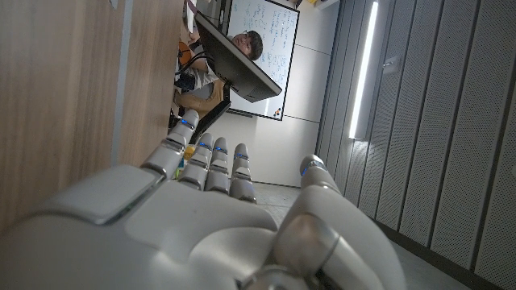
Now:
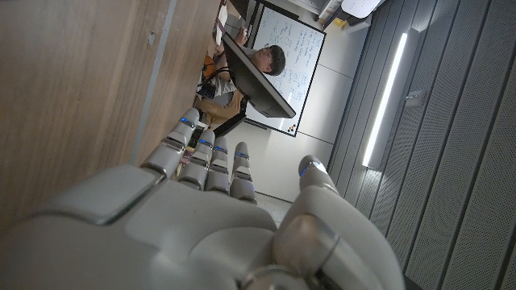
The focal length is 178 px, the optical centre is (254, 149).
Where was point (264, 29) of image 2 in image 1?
[237, 13]
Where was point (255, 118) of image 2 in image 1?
[240, 105]
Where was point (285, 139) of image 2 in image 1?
[272, 124]
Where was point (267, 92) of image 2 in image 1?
[250, 71]
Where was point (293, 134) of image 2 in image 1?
[279, 118]
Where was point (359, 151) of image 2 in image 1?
[345, 124]
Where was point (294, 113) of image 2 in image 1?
[280, 91]
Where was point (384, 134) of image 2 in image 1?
[366, 105]
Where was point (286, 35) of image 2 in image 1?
[260, 17]
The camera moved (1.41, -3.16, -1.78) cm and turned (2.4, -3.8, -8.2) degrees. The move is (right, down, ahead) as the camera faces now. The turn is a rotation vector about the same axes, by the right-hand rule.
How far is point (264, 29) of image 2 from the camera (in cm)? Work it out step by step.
Same point in image 1: (237, 13)
Lens distortion: small, but non-square pixels can throw off triangulation
Depth by eye: about 201.8 cm
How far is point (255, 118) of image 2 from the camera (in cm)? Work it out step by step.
Same point in image 1: (240, 105)
Lens distortion: small
Corrected for the turn = (240, 105) rotated by (-2.4, 3.8, 8.2) degrees = (258, 112)
Parallax in y = 112 - 118 = -6 px, too small to triangulate
Depth by eye: about 205.2 cm
